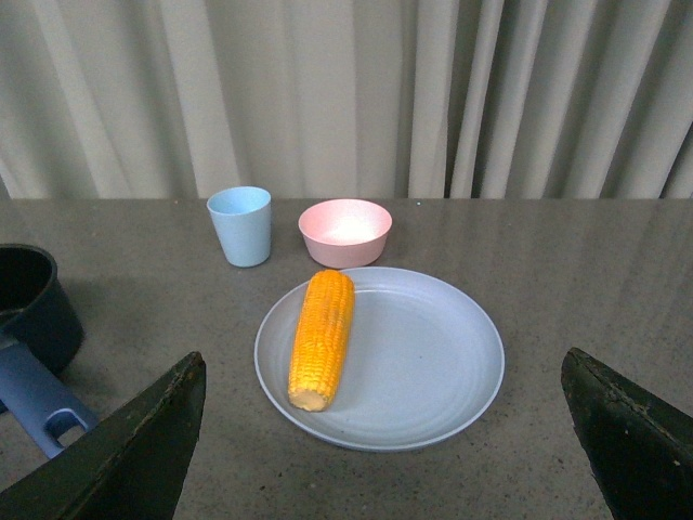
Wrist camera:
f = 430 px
**Question:** would the corn at (322,337) be more than 30 millimeters across
(yes/no)
**Answer:** yes

**Question:** whats closer to the camera the plate at (422,359) or the pot handle at (38,395)
Use a full sentence.
**Answer:** Of the pot handle at (38,395) and the plate at (422,359), the one nearer the lens is the pot handle.

